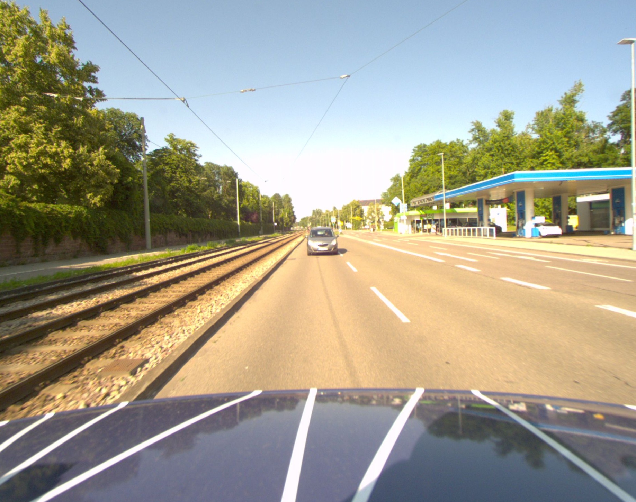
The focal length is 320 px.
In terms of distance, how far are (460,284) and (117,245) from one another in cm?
2236

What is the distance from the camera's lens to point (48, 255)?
16241 mm

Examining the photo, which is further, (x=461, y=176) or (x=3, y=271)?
(x=461, y=176)

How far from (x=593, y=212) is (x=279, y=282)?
152 ft

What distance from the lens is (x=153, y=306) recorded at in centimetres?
762

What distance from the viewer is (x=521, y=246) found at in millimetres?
21950

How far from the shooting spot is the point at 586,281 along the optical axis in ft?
29.7

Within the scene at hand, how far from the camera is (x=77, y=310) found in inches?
291

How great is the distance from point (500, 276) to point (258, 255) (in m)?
14.1

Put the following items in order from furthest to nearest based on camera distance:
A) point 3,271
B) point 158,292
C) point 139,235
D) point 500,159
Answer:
1. point 500,159
2. point 139,235
3. point 3,271
4. point 158,292

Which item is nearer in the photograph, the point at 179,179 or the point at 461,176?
the point at 179,179

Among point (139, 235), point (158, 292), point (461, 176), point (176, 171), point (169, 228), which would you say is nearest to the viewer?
point (158, 292)

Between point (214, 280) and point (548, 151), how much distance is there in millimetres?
57903

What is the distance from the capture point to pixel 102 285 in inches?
424

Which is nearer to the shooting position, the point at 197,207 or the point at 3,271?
the point at 3,271

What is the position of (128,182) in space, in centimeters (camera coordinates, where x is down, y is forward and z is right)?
(-485, 2187, -1342)

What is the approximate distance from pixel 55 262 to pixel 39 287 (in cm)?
882

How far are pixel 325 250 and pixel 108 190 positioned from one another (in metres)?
13.8

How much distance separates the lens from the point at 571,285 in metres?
8.60

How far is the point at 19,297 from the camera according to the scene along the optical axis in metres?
8.79

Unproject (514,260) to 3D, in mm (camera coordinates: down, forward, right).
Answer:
(380, 14613, 8971)

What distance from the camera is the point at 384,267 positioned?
495 inches

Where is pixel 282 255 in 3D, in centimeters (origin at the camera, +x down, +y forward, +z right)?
(20, 1892, -216)
